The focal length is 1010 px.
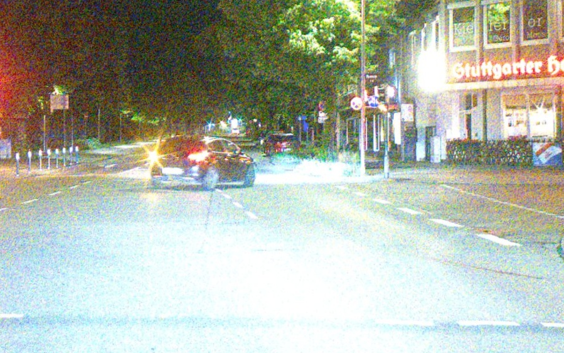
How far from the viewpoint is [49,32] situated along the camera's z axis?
56.6 m

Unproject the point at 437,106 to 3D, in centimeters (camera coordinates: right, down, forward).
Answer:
(748, -321, 4926)

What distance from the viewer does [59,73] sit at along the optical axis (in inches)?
2323

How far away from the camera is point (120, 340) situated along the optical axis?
24.8ft

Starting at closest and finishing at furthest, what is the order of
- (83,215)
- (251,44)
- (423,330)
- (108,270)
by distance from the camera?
(423,330), (108,270), (83,215), (251,44)

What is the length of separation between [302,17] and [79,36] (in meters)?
24.3

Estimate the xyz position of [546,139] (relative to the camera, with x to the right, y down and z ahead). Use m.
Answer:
(10.39, -1.39, 40.67)

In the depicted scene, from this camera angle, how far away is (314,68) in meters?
41.5

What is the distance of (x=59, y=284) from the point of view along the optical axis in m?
10.1

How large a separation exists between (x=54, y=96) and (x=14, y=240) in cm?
4203

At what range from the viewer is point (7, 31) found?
5733cm

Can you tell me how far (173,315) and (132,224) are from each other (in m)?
8.53

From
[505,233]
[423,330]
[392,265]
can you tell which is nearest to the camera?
[423,330]

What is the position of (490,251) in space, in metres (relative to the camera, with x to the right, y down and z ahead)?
(2.77, 0.94, 13.77)

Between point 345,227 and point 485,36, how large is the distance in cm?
2468

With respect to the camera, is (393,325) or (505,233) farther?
(505,233)

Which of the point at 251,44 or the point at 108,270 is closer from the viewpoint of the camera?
the point at 108,270

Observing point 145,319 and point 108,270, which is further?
point 108,270

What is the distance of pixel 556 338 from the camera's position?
795cm

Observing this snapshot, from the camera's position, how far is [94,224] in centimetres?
1654

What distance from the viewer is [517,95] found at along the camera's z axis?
44162 mm

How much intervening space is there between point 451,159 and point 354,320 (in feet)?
109

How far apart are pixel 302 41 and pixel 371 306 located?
30.1m
